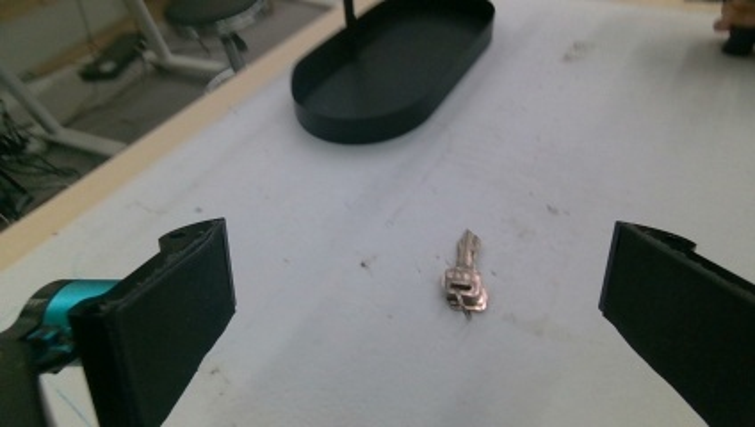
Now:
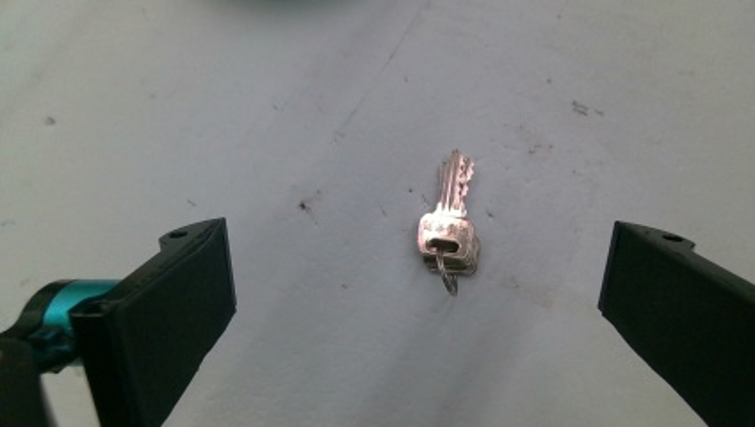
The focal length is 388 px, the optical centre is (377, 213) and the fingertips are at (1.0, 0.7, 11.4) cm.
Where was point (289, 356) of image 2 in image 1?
[346, 364]
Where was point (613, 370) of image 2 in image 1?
[593, 381]
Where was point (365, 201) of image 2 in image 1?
[406, 263]
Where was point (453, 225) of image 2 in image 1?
[467, 274]
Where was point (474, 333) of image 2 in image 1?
[484, 351]
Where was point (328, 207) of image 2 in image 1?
[380, 265]
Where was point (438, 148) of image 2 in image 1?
[457, 231]
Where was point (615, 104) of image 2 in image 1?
[577, 208]
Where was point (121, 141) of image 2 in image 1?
[243, 223]
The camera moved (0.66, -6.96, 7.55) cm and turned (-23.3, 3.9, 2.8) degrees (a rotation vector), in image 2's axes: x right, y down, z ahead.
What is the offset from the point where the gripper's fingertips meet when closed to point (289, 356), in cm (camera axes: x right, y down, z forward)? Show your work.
Same point in image 1: (346, 364)
Lens distortion: small
With the camera's turn undone = (346, 364) rotated by (23.3, -3.9, -2.8) degrees = (325, 202)
Disparity in y = 202 - 356 = -154 px
Pixels from centre = 202 - 213 = -11 px
Depth = (focal length × move down - pixels from centre × move ahead) / disparity = (388 × (-6.96) - (-11) × 7.55) / (-154) = (-2700.48 - (-83.05)) / (-154) = -2617.43 / (-154) = 17.0 cm
Right of the camera = (x - centre x) × depth / focal length = (289 - 377) × 17.0 / 388 = -3.9 cm
Down from the camera = (y - centre y) × depth / focal length = (356 - 213) × 17.0 / 388 = 6.3 cm
From the fingertips = (right, down, depth) - fingertips = (-3.9, 6.3, 17.0) - (1.0, 0.7, 11.4) = (-4.9, 5.6, 5.6) cm
Would closing now pinch that exact spot? no
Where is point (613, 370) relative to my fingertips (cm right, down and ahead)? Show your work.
Same point in image 1: (593, 381)
Lens distortion: small
With the camera's turn undone = (593, 381) rotated by (23.3, -3.9, -2.8) degrees = (548, 203)
Disparity in y = 203 - 370 = -167 px
Pixels from centre = 203 - 213 = -10 px
Depth = (focal length × move down - pixels from centre × move ahead) / disparity = (388 × (-6.96) - (-10) × 7.55) / (-167) = (-2700.48 - (-75.5)) / (-167) = -2624.98 / (-167) = 15.7 cm
Right of the camera ≈ 9.7 cm
Down from the camera ≈ 6.5 cm
From the fingertips = (right, down, depth) - fingertips = (9.7, 6.5, 15.7) - (1.0, 0.7, 11.4) = (8.7, 5.8, 4.3) cm
Would closing now pinch that exact spot? no
